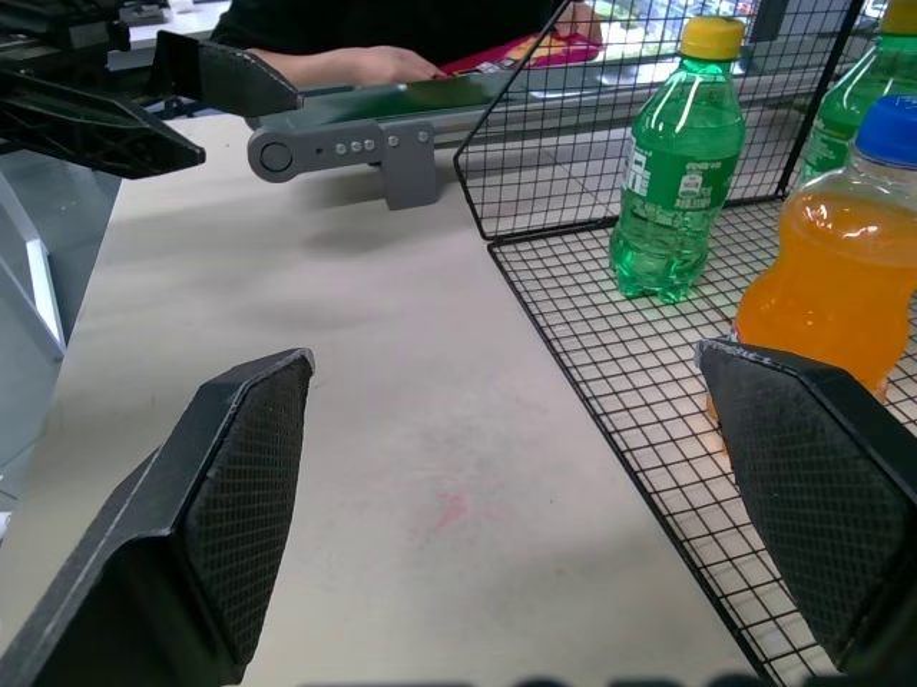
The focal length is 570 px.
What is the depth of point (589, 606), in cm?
21.7
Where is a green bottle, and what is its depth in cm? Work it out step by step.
Position in the image: (689, 128)
Edge pixels: (632, 149), (734, 168)
Apparent size = sqrt((734 - 632)^2 + (168 - 149)^2) = 104 px
Physical size: about 5.6 cm
Depth = focal length * physical size / apparent size = 570 * 5.6 / 104 = 30.7 cm
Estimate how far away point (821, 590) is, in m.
0.070
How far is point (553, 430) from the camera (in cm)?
28.5
